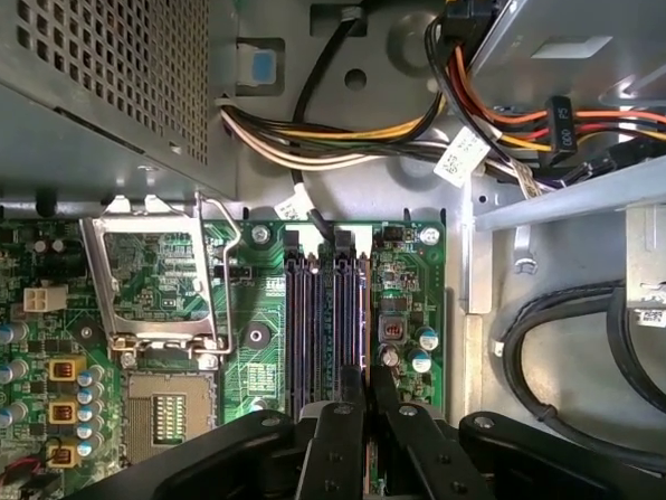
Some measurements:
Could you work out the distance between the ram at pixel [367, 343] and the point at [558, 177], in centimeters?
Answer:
about 9.9cm
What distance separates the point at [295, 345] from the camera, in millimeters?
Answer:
about 183mm
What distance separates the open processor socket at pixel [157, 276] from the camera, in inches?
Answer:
about 7.5in
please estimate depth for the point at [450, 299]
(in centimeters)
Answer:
about 19.5cm
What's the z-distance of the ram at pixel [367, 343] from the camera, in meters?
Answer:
about 0.184m
